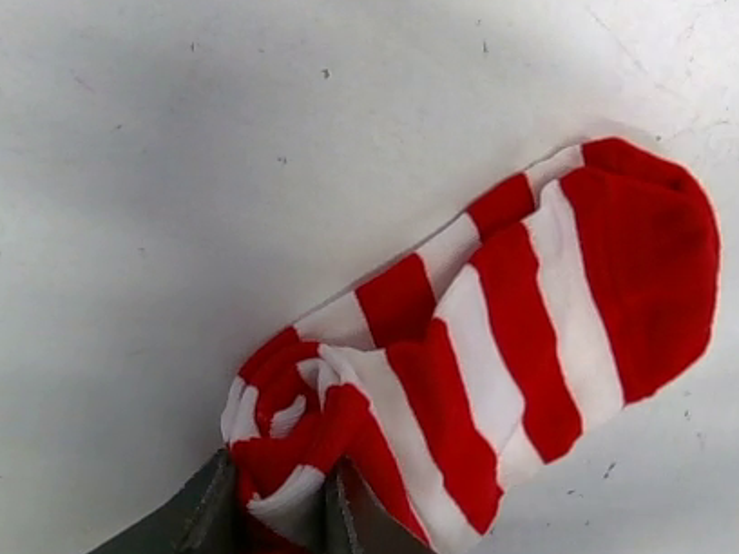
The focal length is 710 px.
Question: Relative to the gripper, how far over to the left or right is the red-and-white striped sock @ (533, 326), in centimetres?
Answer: 5.7cm right

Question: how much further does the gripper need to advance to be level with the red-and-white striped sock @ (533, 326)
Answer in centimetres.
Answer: 3.5cm

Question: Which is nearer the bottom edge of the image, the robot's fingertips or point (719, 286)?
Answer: the robot's fingertips

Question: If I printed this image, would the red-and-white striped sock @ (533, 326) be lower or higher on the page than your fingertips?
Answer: higher

